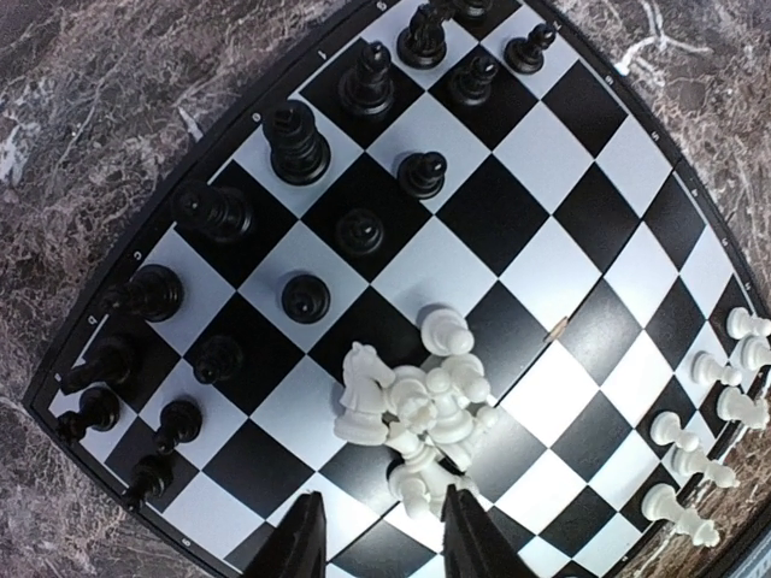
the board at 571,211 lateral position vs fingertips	Right: 7.0 centimeters.
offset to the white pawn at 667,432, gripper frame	Right: 12.7 centimeters, then down: 2.9 centimeters, then forward: 4.4 centimeters.
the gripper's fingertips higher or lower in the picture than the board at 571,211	Lower.
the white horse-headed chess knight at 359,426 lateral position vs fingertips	Left: 0.7 centimeters.
